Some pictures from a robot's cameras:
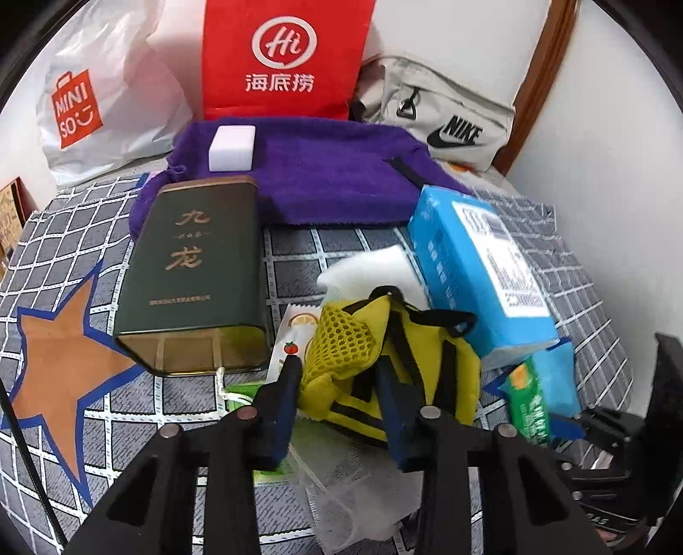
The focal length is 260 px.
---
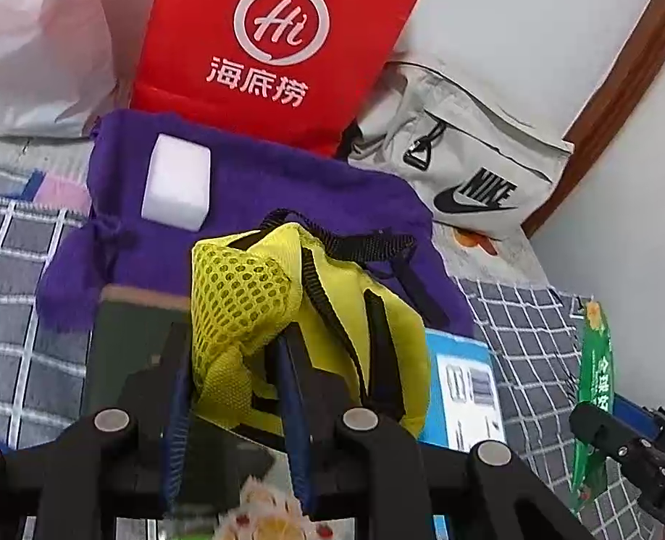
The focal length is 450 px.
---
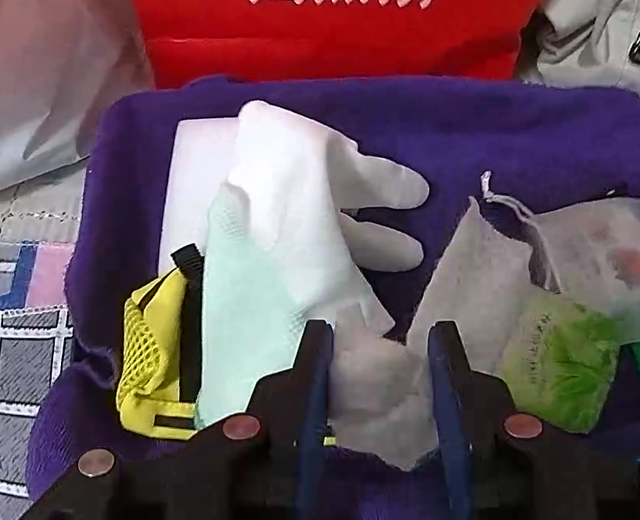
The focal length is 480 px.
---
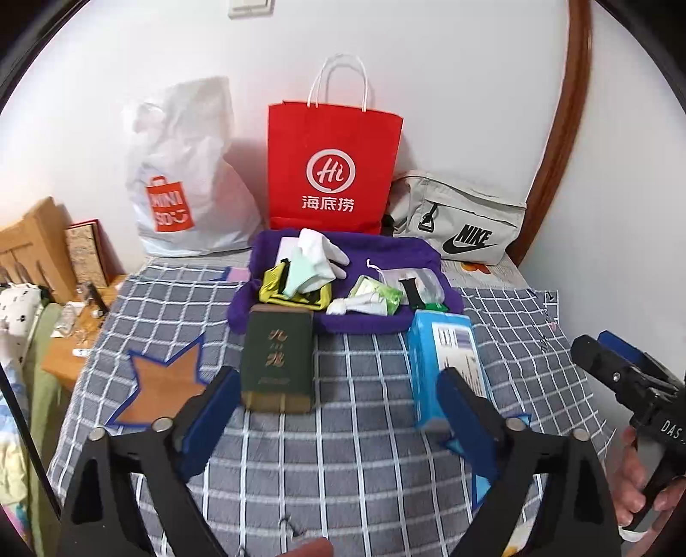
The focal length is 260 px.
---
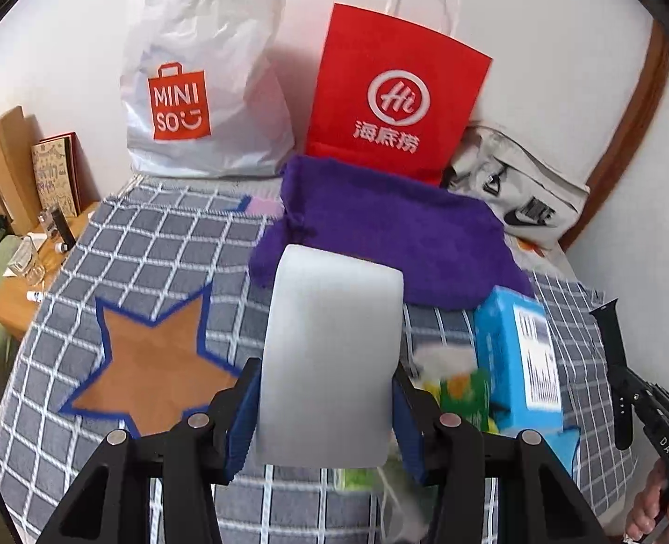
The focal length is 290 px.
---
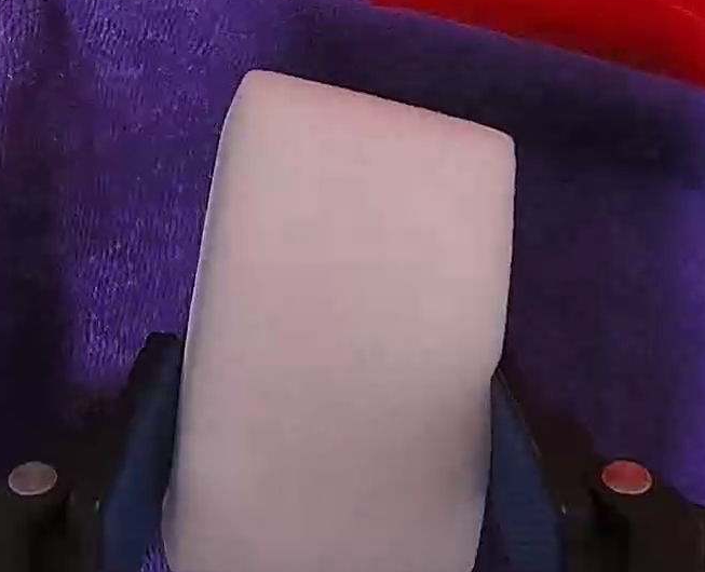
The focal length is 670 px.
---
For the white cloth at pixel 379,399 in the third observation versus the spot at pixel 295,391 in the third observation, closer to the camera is the spot at pixel 295,391 in the third observation.
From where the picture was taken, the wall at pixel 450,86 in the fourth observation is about 40 centimetres away.
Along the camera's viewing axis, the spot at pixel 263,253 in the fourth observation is 45 centimetres out.
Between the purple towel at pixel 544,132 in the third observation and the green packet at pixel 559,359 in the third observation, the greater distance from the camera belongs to the purple towel.
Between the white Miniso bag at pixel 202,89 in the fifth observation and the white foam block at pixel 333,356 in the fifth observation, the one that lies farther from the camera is the white Miniso bag.
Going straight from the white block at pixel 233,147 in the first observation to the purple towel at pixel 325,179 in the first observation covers 11 centimetres.
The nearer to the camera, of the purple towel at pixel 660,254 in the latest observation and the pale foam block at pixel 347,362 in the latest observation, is the pale foam block.
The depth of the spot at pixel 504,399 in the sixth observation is 10 centimetres.
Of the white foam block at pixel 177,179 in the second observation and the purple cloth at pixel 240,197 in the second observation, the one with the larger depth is the purple cloth.
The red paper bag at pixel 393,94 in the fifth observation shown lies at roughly 34 centimetres from the camera.
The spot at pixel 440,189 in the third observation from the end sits 47 centimetres from the camera.
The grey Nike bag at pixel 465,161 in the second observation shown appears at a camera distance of 51 centimetres.
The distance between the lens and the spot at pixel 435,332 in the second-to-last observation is 30 centimetres.
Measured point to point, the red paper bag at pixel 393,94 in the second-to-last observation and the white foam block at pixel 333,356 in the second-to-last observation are 38 centimetres apart.
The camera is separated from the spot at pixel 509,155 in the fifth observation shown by 40 centimetres.
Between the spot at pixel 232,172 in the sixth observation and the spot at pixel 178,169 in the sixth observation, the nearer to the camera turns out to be the spot at pixel 232,172 in the sixth observation.
